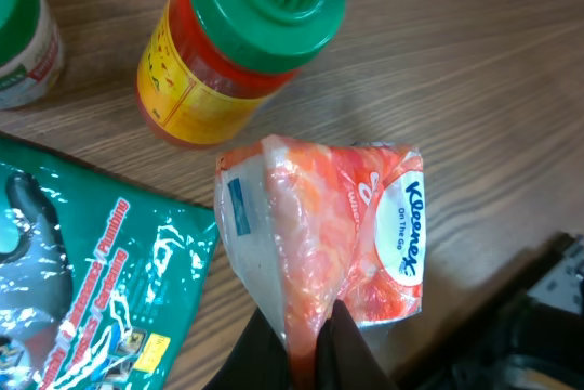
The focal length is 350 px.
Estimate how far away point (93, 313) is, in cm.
18.8
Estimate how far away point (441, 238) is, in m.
0.32
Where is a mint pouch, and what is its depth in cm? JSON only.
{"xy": [83, 250], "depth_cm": 18.6}
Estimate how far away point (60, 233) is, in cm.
18.1
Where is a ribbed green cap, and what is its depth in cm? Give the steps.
Location: (269, 34)
Edges: (209, 36), (332, 36)
Size in the image = 332 - 209 = 123 px
Physical size ≈ 4.3 cm
Distance = focal length · physical size / size in the image = 350 · 4.3 / 123 = 12.2 cm
